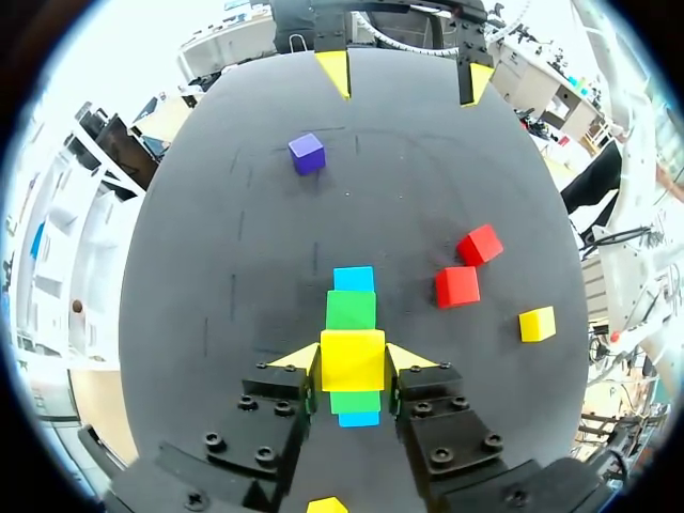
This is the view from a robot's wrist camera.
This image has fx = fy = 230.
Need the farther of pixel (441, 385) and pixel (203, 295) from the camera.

Pixel (203, 295) is deeper.

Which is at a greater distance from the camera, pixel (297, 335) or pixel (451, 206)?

Pixel (451, 206) is the more distant one.

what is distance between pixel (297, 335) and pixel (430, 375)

Somewhere around 0.142 m.

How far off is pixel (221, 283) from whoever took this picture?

I'd estimate 0.200 m.

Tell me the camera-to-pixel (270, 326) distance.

Roughly 0.189 m.

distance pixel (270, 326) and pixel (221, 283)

Around 0.070 m, point to point.

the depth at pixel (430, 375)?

Maybe 0.070 m.

